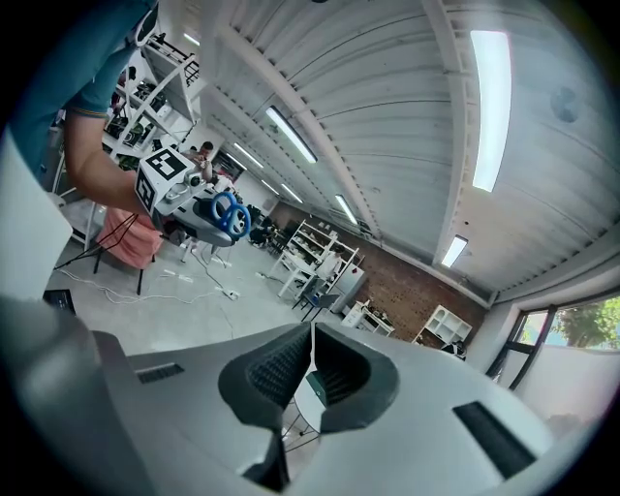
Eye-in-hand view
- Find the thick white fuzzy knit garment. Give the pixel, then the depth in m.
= not in frame
